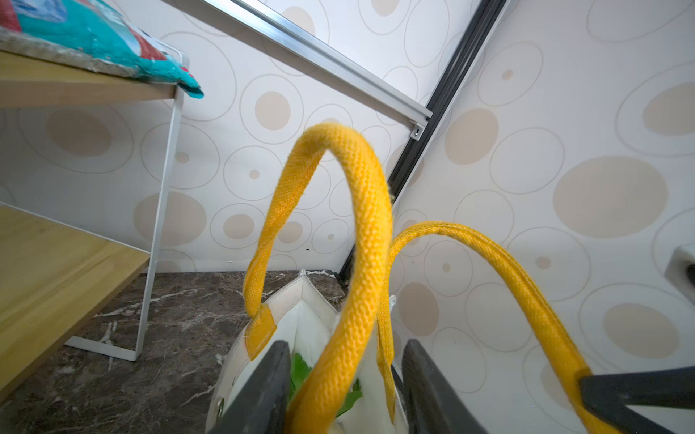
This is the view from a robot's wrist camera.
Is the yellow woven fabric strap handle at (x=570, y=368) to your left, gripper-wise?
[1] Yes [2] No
2
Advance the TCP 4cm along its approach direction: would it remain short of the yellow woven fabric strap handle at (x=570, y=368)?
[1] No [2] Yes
1
